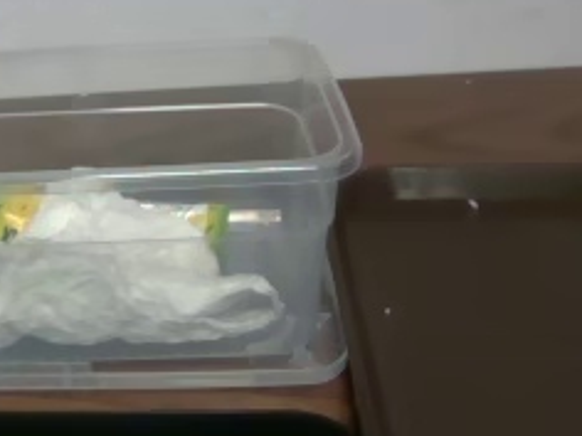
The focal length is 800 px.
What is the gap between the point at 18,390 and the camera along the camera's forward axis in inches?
12.92

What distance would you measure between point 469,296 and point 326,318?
0.247 ft

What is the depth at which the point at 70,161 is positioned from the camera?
0.417m

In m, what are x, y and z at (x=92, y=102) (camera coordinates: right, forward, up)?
(-0.103, 0.403, 0.060)

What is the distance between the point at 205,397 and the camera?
33.4 cm

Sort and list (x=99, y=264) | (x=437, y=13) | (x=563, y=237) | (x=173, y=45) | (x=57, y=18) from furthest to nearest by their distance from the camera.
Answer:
1. (x=437, y=13)
2. (x=57, y=18)
3. (x=563, y=237)
4. (x=173, y=45)
5. (x=99, y=264)

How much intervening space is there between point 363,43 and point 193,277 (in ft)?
1.128

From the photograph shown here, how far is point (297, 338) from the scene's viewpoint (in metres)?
0.349

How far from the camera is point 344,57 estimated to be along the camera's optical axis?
2.043 feet

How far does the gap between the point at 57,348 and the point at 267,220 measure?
107 mm

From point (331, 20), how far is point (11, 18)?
23.5 cm

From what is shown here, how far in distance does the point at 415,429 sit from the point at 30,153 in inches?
9.22

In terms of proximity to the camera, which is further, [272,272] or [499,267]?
[499,267]

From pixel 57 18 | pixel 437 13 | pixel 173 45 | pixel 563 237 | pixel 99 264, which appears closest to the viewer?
pixel 99 264

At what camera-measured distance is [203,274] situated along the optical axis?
0.325m

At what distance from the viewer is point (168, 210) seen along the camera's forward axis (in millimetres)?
298

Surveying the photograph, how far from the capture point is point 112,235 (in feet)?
1.002

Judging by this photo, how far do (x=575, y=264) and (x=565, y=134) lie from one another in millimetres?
158

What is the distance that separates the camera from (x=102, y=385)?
1.092ft

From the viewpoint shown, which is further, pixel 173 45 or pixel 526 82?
pixel 526 82

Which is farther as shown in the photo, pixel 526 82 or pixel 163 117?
pixel 526 82

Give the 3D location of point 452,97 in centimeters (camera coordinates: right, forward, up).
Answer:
(11.0, 61.0, 8.7)

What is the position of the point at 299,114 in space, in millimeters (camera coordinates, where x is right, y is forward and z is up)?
(2, 401, 50)
